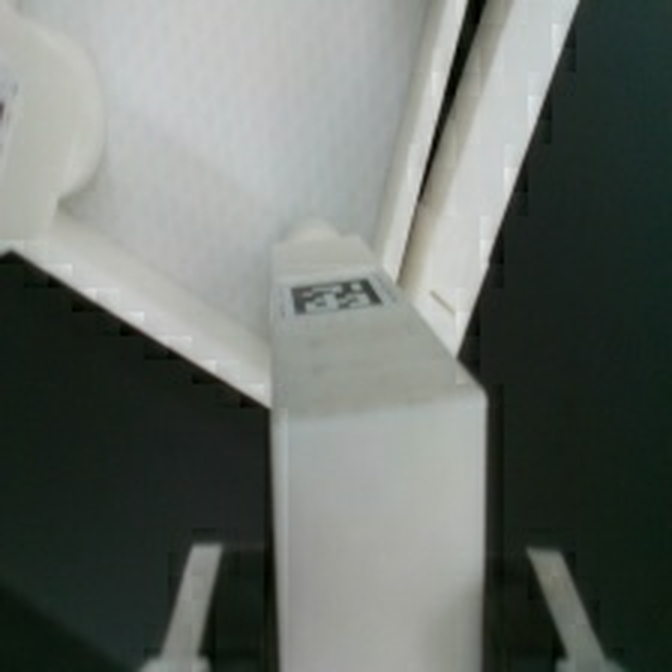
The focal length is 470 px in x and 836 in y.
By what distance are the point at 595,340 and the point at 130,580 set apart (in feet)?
0.709

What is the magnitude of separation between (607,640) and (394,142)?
0.178 meters

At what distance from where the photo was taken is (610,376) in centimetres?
21.8

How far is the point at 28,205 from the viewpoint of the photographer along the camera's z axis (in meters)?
0.142

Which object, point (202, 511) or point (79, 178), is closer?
point (79, 178)

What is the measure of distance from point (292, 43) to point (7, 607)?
0.184 meters

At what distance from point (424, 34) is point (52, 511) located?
190 millimetres

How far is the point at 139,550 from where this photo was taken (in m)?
0.209

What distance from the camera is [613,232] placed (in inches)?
8.18

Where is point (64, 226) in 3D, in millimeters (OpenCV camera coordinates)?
(-101, -21, 174)

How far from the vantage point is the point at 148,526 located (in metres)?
0.207

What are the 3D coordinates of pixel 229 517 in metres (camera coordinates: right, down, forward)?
(-0.049, 0.047, 0.210)

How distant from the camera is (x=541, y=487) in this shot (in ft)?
0.729

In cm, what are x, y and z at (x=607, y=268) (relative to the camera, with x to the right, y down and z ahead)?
(11.8, -1.5, 21.0)

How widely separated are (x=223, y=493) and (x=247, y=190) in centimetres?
7.6

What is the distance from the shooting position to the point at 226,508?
8.25 inches

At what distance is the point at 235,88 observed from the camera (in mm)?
182

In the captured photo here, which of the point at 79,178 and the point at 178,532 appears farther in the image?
the point at 178,532

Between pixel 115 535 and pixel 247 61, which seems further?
pixel 115 535

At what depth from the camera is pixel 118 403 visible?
0.650 feet

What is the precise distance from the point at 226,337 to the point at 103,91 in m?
0.069
